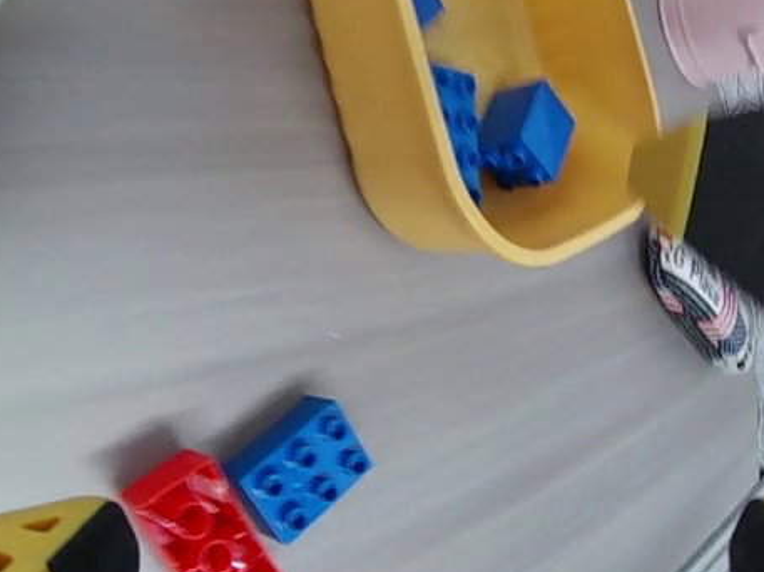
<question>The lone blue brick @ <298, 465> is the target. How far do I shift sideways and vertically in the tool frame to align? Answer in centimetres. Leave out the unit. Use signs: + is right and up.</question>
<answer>-4.0, -9.4</answer>
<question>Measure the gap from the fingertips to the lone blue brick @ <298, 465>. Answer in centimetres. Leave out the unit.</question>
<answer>14.6</answer>
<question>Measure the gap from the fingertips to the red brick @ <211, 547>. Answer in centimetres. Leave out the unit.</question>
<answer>14.1</answer>
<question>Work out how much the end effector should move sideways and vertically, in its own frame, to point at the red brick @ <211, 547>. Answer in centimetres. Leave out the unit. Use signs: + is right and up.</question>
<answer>-6.6, -10.2</answer>
